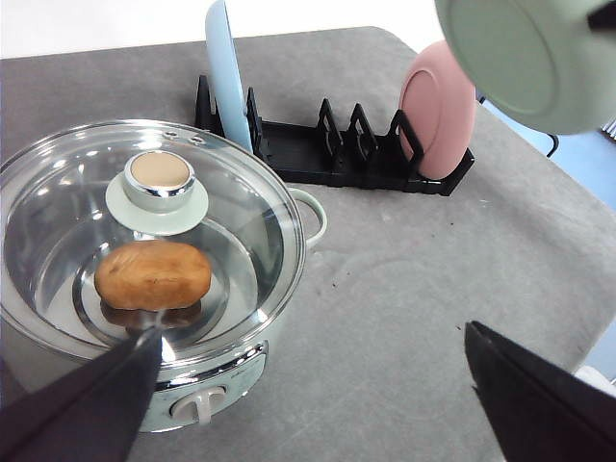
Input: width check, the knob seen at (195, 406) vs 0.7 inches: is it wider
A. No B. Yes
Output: B. Yes
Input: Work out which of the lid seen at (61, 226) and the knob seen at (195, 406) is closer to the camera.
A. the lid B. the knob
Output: B. the knob
